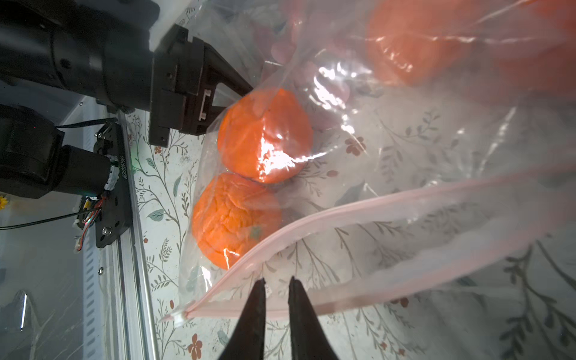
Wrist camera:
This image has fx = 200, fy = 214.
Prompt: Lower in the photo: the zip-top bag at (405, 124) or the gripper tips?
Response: the gripper tips

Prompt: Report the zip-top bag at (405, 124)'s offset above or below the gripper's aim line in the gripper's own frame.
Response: 2.0in up

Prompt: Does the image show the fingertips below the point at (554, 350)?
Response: no

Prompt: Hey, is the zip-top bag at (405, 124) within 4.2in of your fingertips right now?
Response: no

